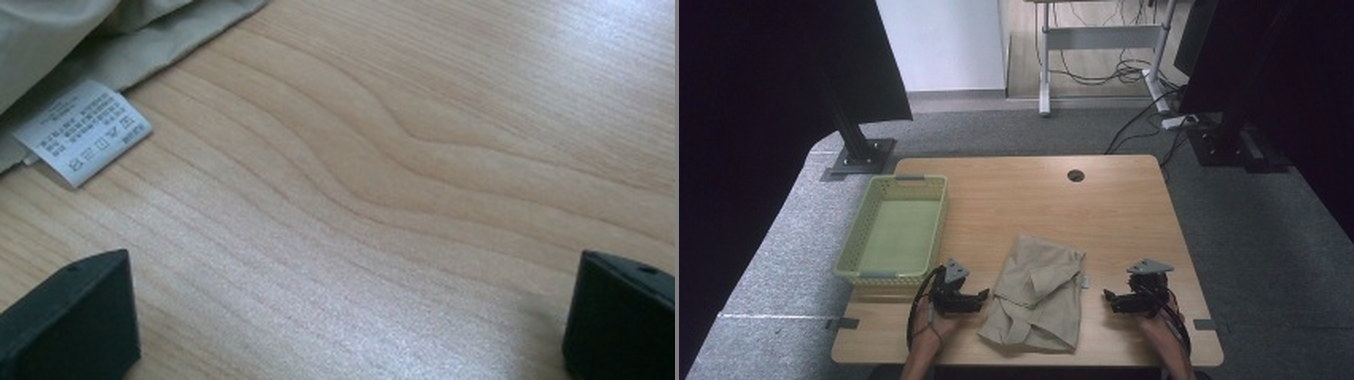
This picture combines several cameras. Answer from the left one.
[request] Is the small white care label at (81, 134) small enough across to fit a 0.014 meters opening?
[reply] No
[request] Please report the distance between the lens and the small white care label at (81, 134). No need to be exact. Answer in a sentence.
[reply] I'd say 0.12 meters.
